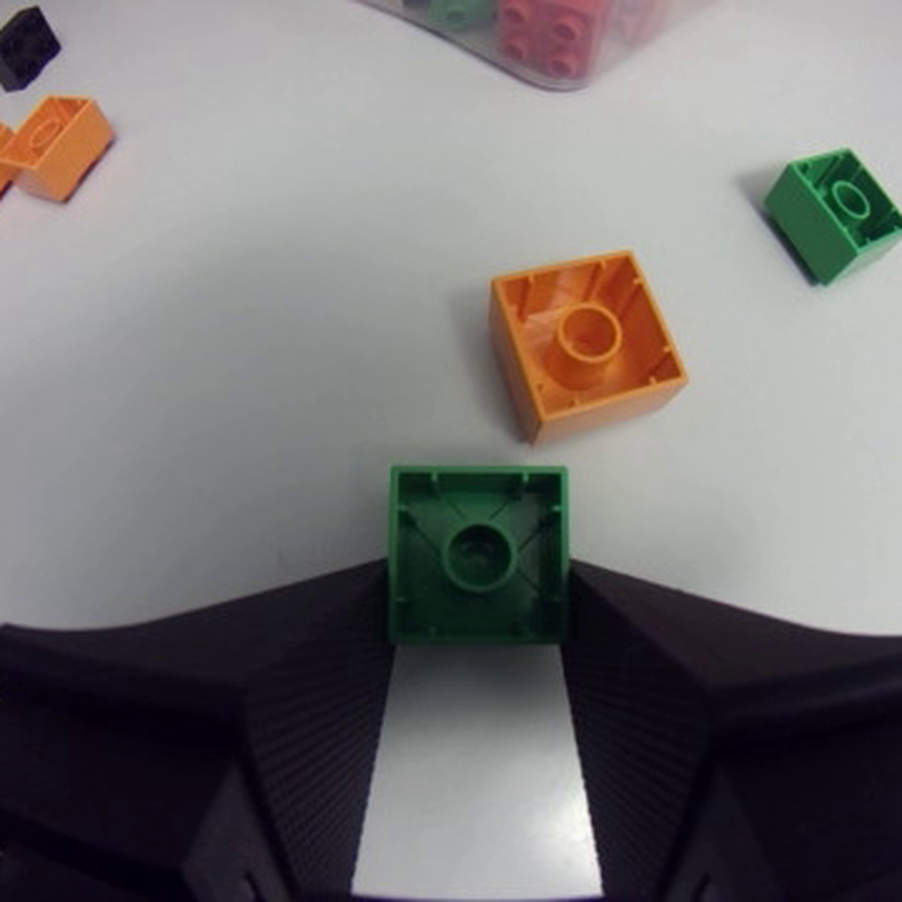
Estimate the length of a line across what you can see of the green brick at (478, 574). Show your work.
Physical size ≈ 3.1 cm
Endpoints: (478, 467), (478, 642)
Size in pixels = 642 − 467 = 175 px
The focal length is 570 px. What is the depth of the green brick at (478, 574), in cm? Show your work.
Depth = focal length × physical size ÷ size in pixels = 570 × 3.1 ÷ 175 = 10.1 cm
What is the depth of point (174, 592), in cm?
11.2
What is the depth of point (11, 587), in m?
0.108
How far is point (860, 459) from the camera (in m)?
0.127
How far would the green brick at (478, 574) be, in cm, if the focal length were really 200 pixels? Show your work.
Depth = focal length × physical size ÷ size in pixels = 200 × 3.1 ÷ 175 = 3.5 cm
